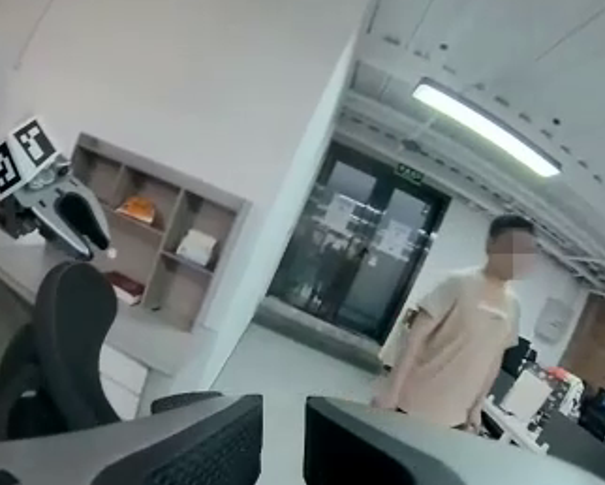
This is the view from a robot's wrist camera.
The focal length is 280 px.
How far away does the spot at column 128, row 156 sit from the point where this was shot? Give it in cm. Roughly 116.1 cm.
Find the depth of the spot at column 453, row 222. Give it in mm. Around 3795 mm.
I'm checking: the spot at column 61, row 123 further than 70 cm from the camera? yes
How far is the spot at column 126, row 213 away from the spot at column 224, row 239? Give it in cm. I'd say 44.2 cm.
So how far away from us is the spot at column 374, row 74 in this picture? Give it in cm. Depth: 240.3 cm.
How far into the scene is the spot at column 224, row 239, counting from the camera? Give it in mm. Approximately 1211 mm.
